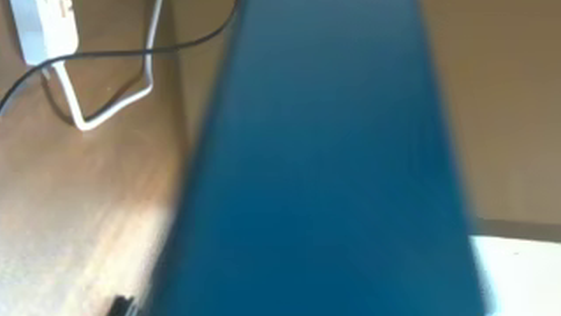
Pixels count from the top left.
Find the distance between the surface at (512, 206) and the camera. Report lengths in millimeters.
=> 985 millimeters.
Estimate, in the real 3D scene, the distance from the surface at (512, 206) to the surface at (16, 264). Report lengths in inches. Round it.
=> 31 inches.
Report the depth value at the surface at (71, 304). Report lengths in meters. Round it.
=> 0.62 meters.
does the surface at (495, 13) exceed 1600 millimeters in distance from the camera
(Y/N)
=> N.
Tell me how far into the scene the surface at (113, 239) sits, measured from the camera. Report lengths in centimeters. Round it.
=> 72 centimeters.
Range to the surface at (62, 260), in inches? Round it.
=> 24 inches.
